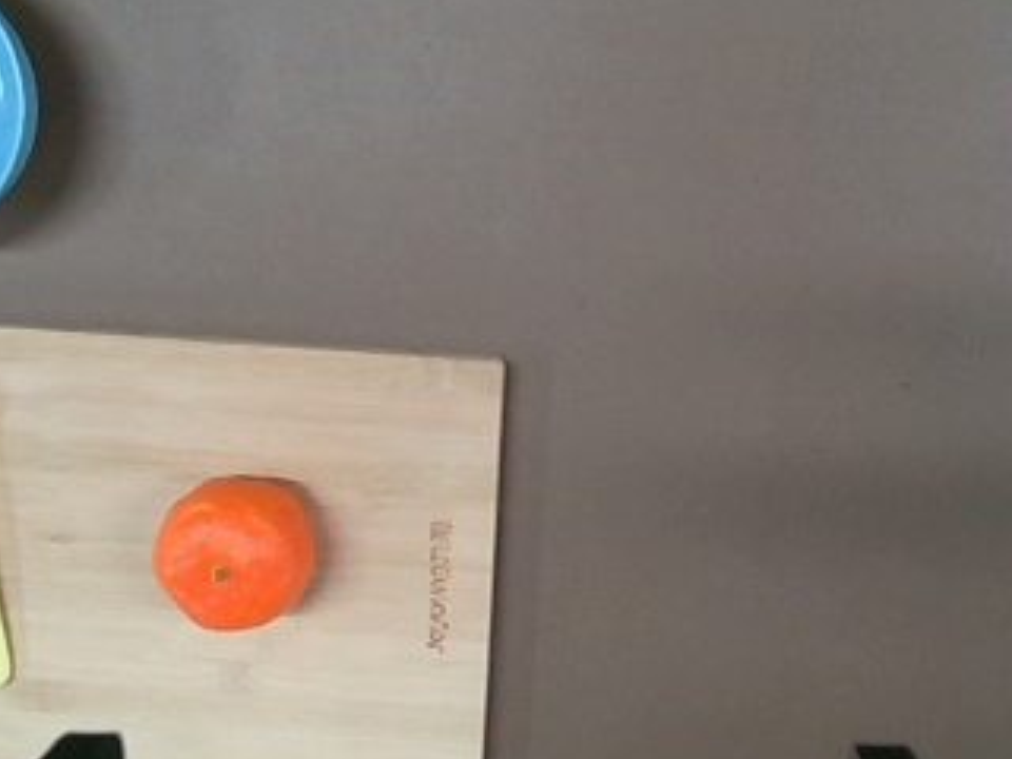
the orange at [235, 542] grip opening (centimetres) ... 7.5
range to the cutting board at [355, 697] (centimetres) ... 63.9
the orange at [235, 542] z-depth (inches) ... 22.3
